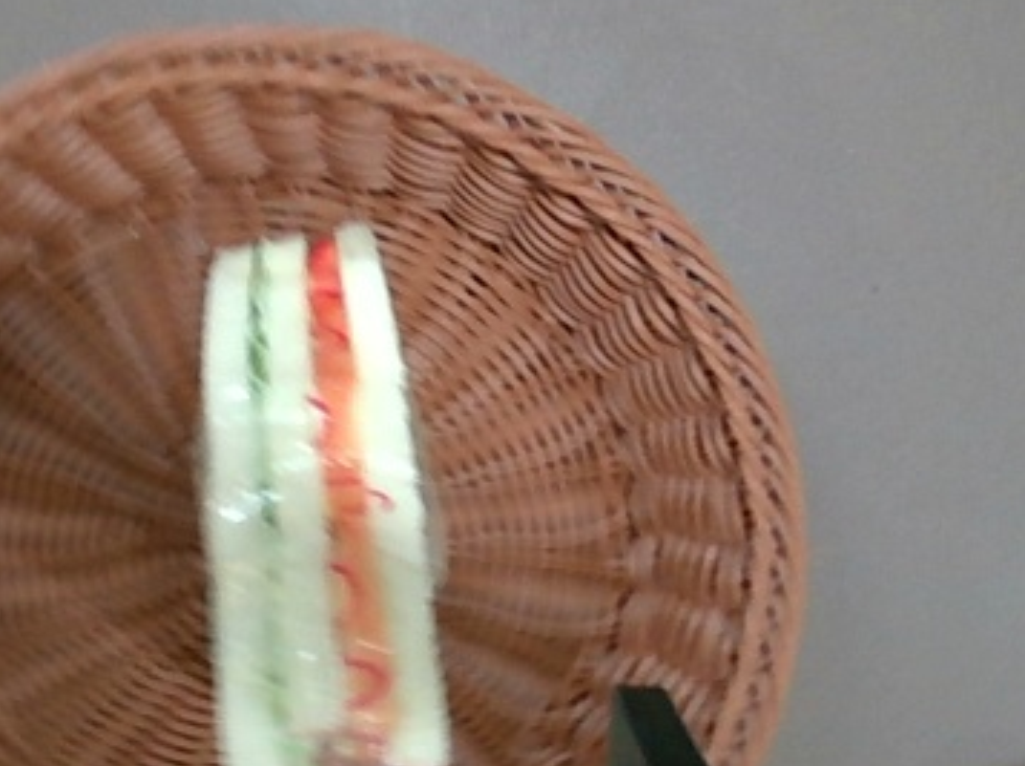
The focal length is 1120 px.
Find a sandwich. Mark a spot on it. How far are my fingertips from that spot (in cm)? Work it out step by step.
Where the fingertips would meet: at (289, 704), depth ≈ 16.3 cm
Sandwich: at (317, 520), depth ≈ 25.3 cm
Ahead = object depth - fingertip depth = 25.3 - 16.3 = 9.0 cm
Right of the fingertips ≈ 0.0 cm
Down from the fingertips ≈ -1.3 cm
Distance = sqrt(ahead^2 + right^2 + down^2) = sqrt(9.0^2 + 0.0^2 + (-1.3)^2) = 9.1 cm
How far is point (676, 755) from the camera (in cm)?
12.5
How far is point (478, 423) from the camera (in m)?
0.34
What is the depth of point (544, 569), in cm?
34.5
